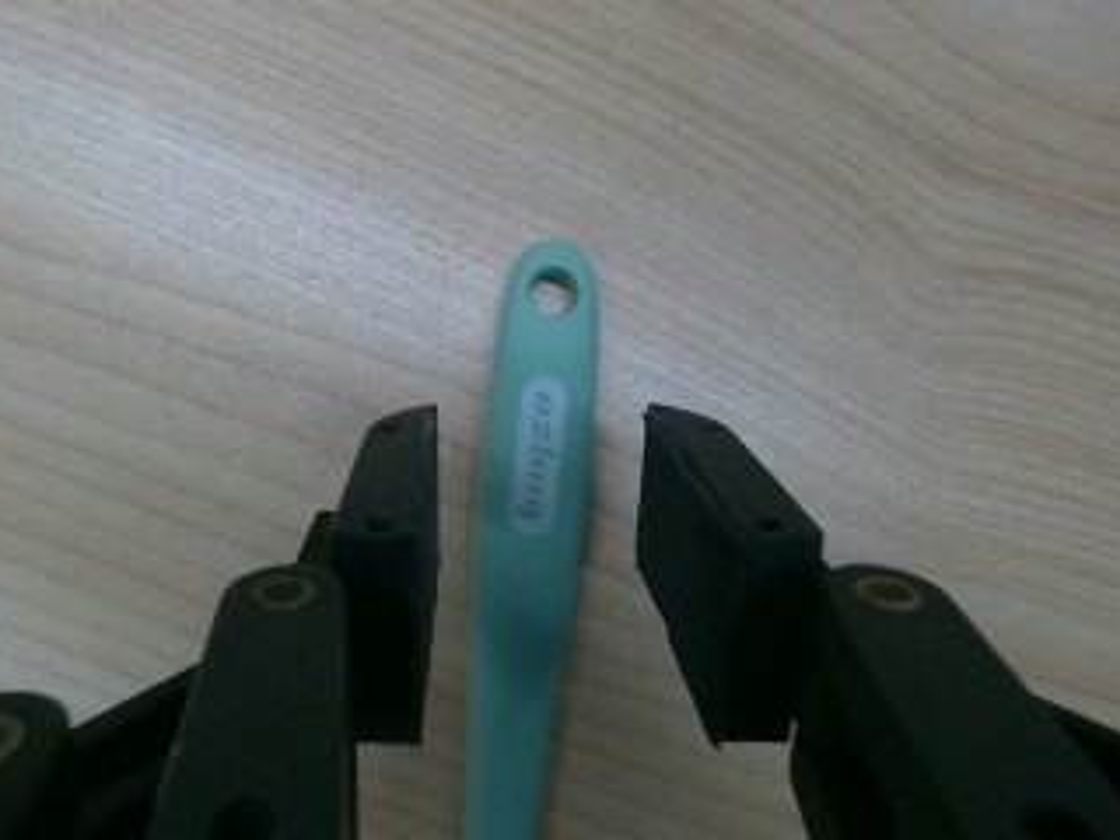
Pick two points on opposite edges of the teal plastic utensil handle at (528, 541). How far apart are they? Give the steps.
True span ≈ 1.7 cm
Endpoints: (478, 537), (583, 546)
Apparent span = √((583 − 478)² + (546 − 537)²) = 105 px
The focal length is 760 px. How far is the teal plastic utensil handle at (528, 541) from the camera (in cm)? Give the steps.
Depth = focal length × true span ÷ apparent span = 760 × 1.7 ÷ 105 = 12.3 cm
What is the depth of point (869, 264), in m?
0.128
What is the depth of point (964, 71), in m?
0.128
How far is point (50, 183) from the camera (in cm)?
12.6
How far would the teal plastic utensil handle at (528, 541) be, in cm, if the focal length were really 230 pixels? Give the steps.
Depth = focal length × true span ÷ apparent span = 230 × 1.7 ÷ 105 = 3.7 cm
